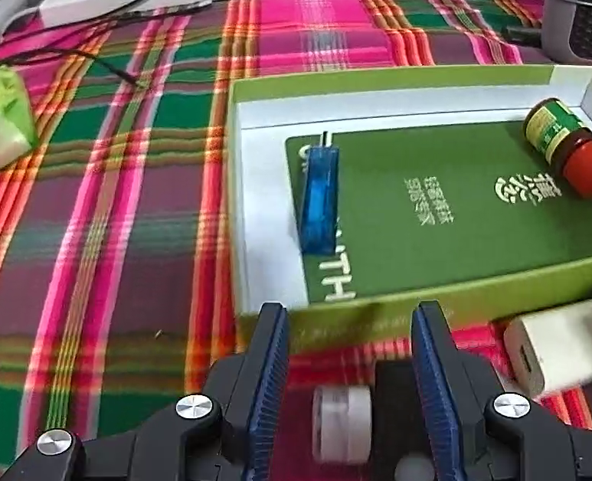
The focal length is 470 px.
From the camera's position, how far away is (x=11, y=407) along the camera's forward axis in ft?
0.551

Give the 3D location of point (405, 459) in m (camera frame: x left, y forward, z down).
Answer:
(-0.033, 0.135, 0.070)

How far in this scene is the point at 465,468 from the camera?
0.069 metres

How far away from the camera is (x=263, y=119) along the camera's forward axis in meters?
0.264

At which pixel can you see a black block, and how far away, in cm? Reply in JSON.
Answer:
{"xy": [413, 477], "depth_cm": 13.1}

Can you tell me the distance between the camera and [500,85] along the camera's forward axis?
0.850ft

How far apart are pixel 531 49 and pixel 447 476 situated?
14.12 inches

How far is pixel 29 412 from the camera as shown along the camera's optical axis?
16.8cm

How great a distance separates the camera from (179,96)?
29.4 centimetres

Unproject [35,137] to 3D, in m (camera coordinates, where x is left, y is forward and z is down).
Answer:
(0.173, 0.272, -0.063)

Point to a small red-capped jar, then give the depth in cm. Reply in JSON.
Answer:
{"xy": [570, 148], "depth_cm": 21.4}

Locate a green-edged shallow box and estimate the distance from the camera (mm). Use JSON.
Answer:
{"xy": [425, 76], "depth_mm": 251}

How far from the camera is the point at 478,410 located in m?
0.078

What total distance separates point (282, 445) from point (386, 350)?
0.182 feet

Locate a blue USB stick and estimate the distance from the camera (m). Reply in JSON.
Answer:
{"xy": [319, 197], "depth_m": 0.203}

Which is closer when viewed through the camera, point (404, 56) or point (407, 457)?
point (407, 457)

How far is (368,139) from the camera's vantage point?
0.258 metres

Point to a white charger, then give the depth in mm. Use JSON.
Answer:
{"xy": [562, 346], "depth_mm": 155}

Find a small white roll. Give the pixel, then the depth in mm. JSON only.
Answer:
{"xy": [341, 422], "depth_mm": 141}

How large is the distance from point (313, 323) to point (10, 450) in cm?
13.9

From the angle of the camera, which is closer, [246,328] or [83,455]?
[83,455]

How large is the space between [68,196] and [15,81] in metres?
0.129

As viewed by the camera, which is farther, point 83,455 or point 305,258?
point 305,258
